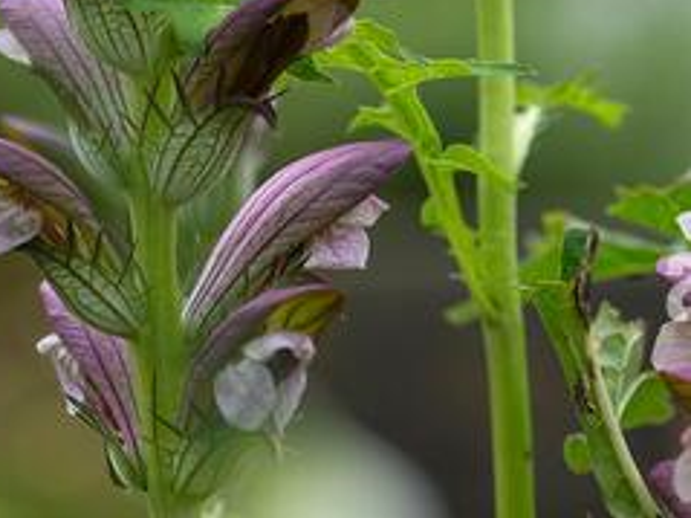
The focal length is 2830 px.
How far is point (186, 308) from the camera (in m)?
0.635
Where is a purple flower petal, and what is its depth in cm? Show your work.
Position in the image: (290, 218)
Edges: (186, 308), (403, 143)
Apparent size = √((403 - 186)² + (308 - 143)²) = 273 px
True size ≈ 6.1 cm
Depth = focal length · true size / apparent size = 2830 · 6.1 / 273 = 63.2 cm
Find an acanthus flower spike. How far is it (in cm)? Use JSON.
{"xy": [122, 10], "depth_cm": 61.6}
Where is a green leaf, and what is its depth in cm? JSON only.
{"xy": [602, 400], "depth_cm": 64.9}
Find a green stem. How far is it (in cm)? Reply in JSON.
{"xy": [504, 259], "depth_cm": 75.2}
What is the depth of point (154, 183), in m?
0.628
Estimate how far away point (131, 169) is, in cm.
63.1
